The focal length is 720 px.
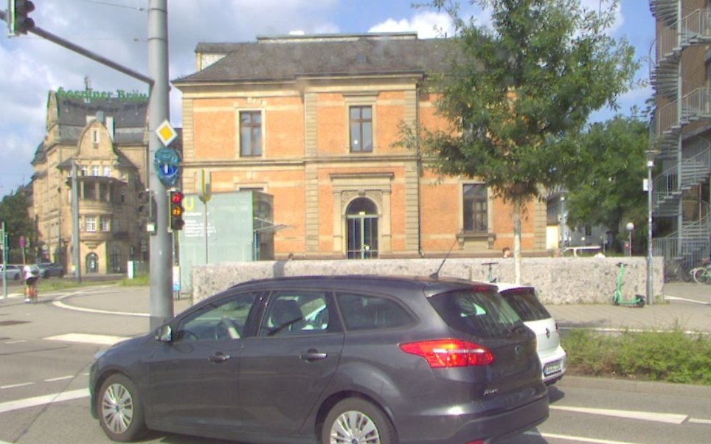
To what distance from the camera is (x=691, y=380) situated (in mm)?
8981

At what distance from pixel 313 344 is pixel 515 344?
59.1 inches

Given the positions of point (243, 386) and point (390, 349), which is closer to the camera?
point (390, 349)

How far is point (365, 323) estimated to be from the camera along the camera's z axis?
6.47 m

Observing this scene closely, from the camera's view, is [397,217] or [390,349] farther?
[397,217]

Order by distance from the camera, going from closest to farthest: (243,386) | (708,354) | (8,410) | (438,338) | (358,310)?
(438,338), (243,386), (358,310), (8,410), (708,354)

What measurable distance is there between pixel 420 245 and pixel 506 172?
1128 inches

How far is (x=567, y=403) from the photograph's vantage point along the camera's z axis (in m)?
8.43

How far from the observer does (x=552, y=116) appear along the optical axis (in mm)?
10302

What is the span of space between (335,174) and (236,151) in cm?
591

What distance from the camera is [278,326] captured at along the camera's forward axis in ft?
20.4

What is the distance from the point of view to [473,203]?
39623 mm

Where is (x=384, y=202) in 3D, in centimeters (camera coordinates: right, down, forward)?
(160, -100, 3904)

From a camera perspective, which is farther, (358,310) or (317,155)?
(317,155)

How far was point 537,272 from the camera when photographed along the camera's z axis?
2104 centimetres

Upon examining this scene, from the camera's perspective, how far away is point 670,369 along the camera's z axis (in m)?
9.35

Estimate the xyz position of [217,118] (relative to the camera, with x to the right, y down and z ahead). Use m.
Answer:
(-7.60, -5.46, 40.91)

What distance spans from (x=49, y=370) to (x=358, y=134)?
37.5 meters

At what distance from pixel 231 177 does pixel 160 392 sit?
1379 inches

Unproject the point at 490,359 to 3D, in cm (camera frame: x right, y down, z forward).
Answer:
(96, 93, 505)

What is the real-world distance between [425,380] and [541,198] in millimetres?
7423

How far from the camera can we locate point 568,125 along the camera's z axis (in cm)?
1102

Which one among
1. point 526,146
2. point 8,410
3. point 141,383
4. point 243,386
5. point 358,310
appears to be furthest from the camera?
point 526,146
